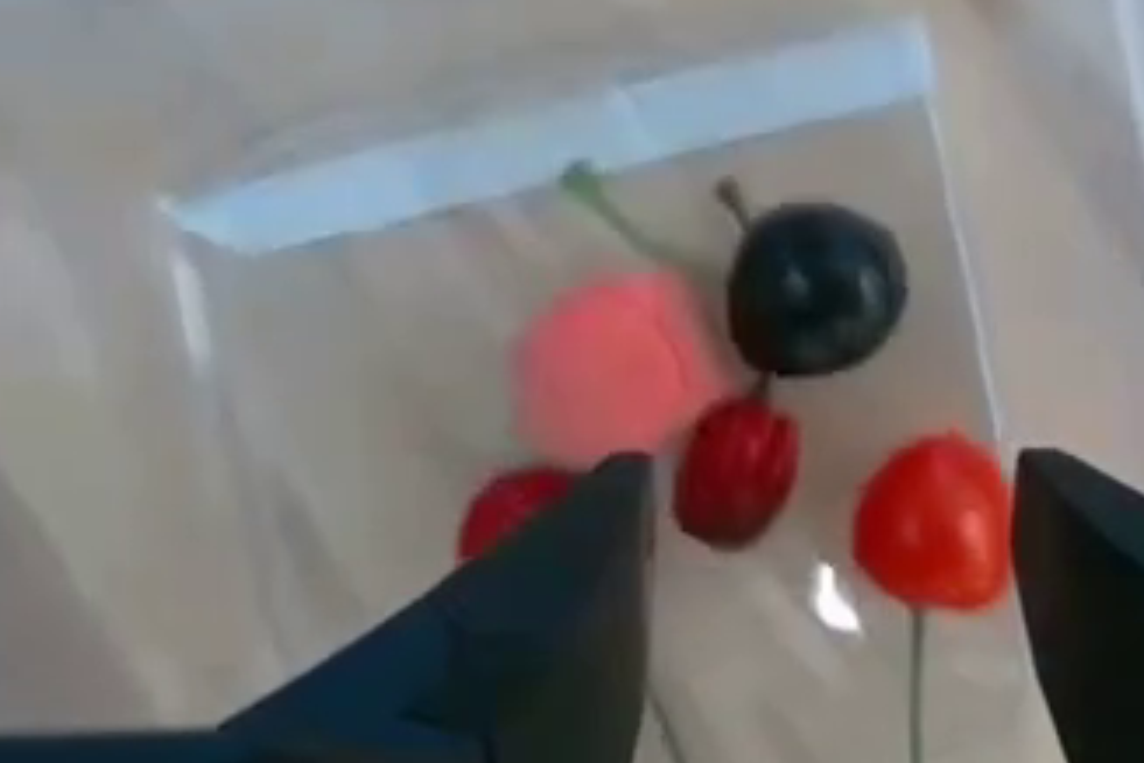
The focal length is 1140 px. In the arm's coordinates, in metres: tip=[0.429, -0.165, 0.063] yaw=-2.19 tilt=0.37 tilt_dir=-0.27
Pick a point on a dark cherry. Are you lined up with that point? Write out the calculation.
Dark cherry: at (820, 285)
Going straight down, the gripper lands at: (864, 427)
Error right in the image ~ -0.006 m
Error up in the image ~ 0.020 m
Image right, in the arm's axes = (cos(yaw), sin(yaw)) = (cos(-2.19), sin(-2.19)) = (-0.580, -0.814)
Image up, in the arm's axes = (-sin(yaw), cos(yaw)) = (0.814, -0.580)
Move = error right * image right + error up * image up = -0.006 * (-0.580, -0.814) + 0.020 * (0.814, -0.580) = (0.020, -0.007) m
New position = tip + move = (0.429, -0.165) + (0.020, -0.007) = (0.449, -0.172) m
Length of the move = sqrt(0.020**2 + (-0.007)**2) = 0.021 m
Lined up (within 0.02 m)? 0.021 >= 0.02, so no
